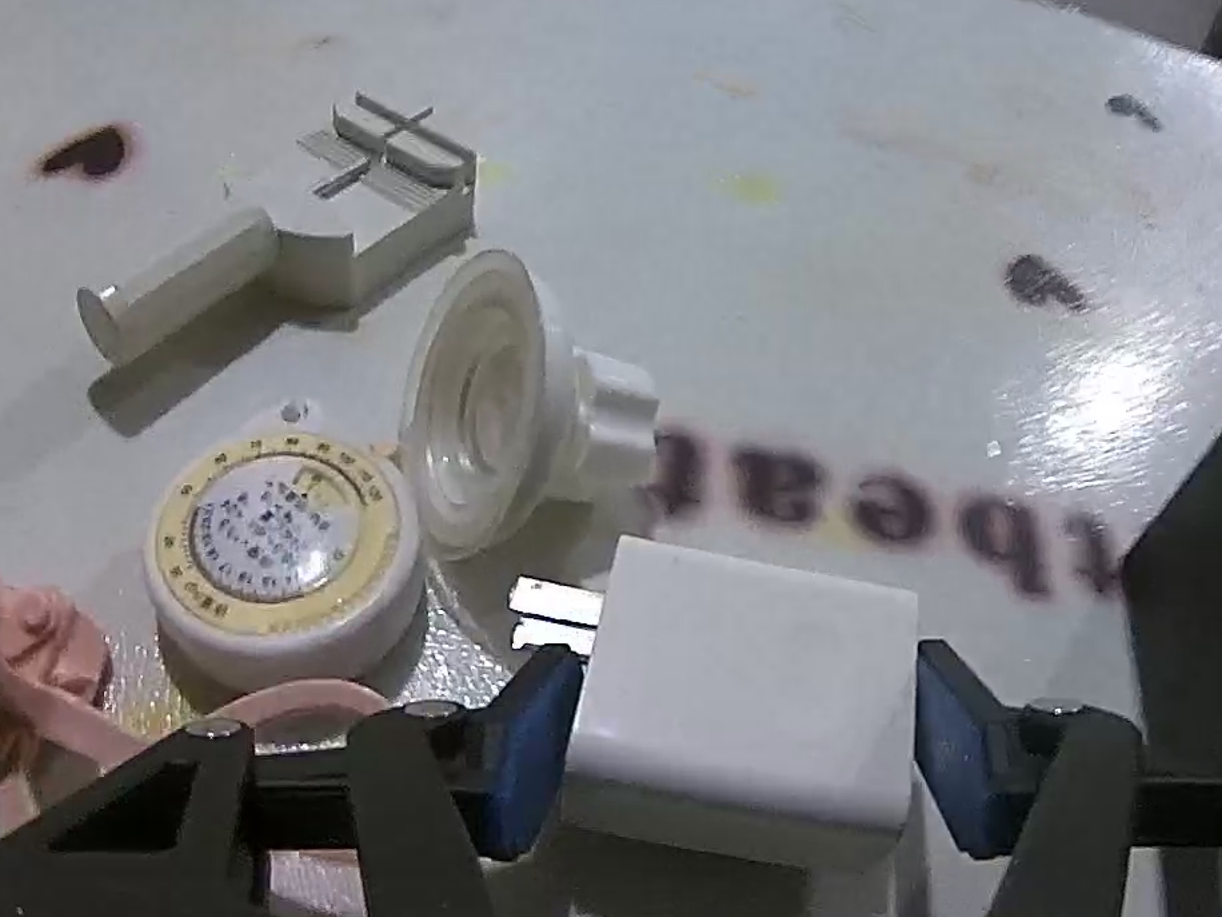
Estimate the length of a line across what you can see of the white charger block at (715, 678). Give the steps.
True size ≈ 4.5 cm
Opposite edges: (683, 848), (738, 558)
Size in pixels = √((738 − 683)² + (848 − 558)²) = 295 px
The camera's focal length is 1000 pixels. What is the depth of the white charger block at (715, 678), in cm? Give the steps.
Distance = focal length × true size / size in pixels = 1000 × 4.5 / 295 = 15.3 cm
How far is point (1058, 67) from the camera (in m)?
0.413
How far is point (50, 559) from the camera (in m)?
0.158
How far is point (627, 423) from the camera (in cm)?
18.5
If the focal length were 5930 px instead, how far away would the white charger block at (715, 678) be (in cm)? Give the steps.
Distance = focal length × true size / size in pixels = 5930 × 4.5 / 295 = 90.5 cm
